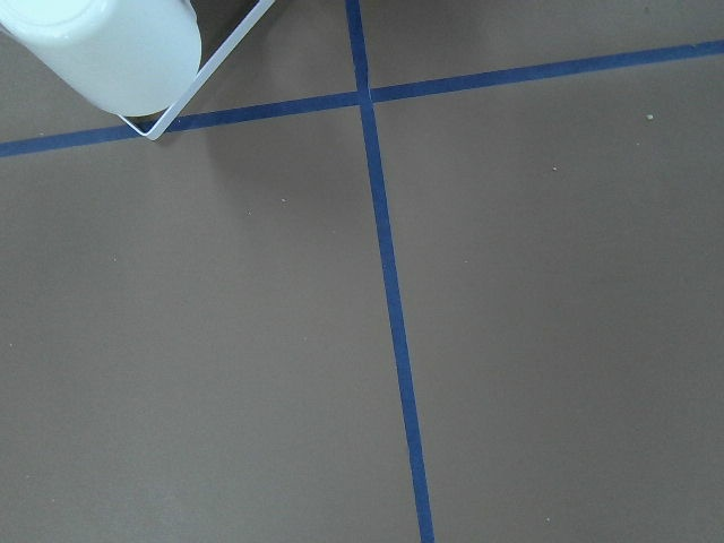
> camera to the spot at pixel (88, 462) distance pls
380 mm, roughly.
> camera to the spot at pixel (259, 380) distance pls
378 mm, roughly.
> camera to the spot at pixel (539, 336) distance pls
378 mm, roughly.
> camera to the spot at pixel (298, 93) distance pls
371 mm, roughly.
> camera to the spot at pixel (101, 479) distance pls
381 mm, roughly.
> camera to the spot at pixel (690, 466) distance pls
381 mm, roughly.
